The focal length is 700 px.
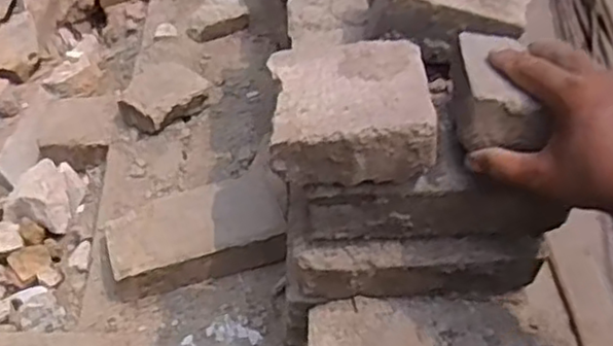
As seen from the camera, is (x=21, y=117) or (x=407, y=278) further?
(x=21, y=117)

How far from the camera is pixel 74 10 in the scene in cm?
133.5

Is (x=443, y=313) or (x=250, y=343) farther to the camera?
(x=250, y=343)

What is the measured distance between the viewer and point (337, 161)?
0.51m

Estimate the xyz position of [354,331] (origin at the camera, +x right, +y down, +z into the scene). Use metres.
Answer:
(0.041, 0.136, 0.594)

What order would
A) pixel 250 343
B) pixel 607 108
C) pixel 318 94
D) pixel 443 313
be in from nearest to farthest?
pixel 607 108 → pixel 318 94 → pixel 443 313 → pixel 250 343

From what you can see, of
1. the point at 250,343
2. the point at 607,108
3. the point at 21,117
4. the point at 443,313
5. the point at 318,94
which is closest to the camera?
the point at 607,108

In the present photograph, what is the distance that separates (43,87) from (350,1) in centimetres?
64.8

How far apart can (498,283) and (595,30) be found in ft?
2.45

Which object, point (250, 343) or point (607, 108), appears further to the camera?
point (250, 343)

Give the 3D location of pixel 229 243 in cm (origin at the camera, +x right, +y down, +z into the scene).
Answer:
(-9.0, 8.3, 81.5)

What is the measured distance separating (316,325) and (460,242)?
144mm

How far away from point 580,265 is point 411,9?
45.0 centimetres

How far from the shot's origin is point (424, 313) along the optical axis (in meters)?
0.60

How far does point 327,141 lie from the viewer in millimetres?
493

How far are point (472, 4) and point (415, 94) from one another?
4.95 inches

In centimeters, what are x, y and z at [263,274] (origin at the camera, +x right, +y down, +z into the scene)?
(-5.3, 12.5, 85.6)

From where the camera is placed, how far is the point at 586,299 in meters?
0.84

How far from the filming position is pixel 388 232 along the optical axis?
0.57m

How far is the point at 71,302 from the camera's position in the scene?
0.89 metres

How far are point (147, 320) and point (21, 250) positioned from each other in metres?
0.27

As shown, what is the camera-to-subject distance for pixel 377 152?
1.645 ft

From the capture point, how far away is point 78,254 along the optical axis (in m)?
0.93
